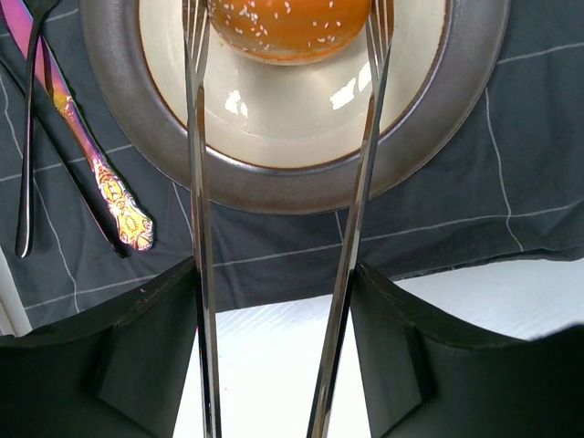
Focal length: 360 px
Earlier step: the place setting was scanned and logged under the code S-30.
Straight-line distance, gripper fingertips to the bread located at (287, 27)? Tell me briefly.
About 0.105 m straight-line.
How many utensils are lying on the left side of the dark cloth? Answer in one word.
Three
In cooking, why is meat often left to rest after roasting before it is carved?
Resting helps the meat keep more of its juices when it is cut.
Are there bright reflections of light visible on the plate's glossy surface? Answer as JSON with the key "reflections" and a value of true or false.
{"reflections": true}
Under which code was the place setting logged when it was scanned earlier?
The place setting was logged under the code S-30.
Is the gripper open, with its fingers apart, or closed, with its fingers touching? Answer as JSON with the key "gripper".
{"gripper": "open"}
